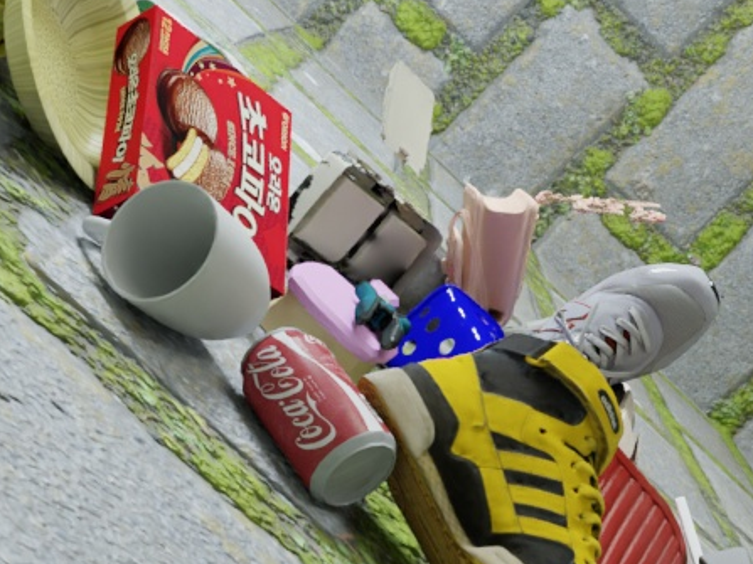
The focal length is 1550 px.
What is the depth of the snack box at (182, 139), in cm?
99.0
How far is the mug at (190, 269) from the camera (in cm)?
86.1
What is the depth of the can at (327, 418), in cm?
84.2
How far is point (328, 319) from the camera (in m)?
1.085
